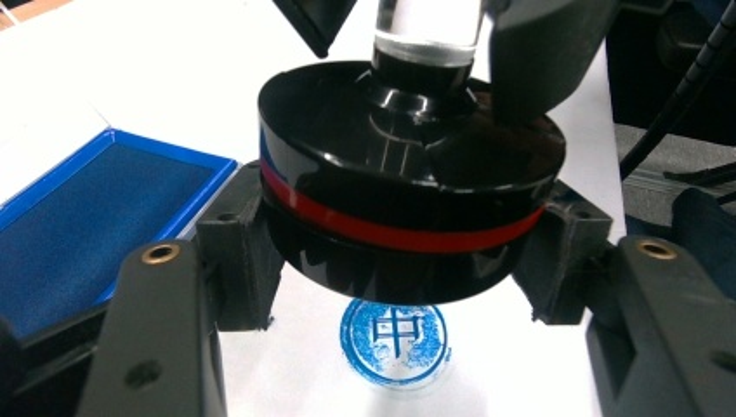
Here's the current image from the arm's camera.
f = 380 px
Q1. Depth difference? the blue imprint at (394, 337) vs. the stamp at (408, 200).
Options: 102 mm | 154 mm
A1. 102 mm

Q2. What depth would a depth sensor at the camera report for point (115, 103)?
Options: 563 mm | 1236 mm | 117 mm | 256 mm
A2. 256 mm

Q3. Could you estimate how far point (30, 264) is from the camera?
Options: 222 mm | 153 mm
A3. 153 mm

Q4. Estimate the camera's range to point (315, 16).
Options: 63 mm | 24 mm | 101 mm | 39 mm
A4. 63 mm

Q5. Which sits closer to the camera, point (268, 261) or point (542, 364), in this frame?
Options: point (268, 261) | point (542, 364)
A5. point (268, 261)

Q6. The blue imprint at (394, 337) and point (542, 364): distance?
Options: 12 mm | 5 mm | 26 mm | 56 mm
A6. 56 mm

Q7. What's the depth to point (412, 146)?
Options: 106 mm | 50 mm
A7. 50 mm

